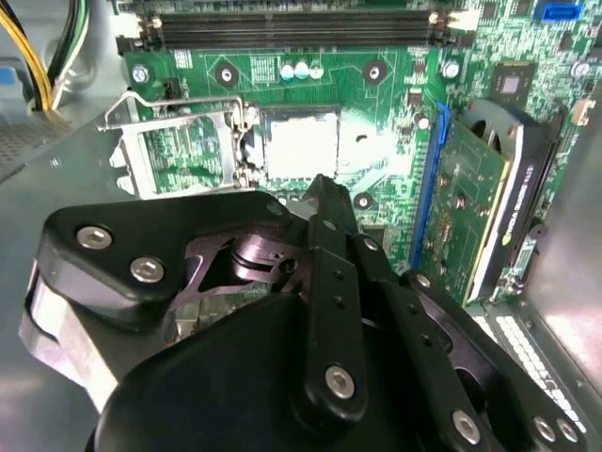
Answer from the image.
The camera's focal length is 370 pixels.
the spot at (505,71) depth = 7 inches
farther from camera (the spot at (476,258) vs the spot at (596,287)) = the spot at (596,287)
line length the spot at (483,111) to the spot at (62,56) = 8 inches
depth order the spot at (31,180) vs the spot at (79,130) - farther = the spot at (79,130)
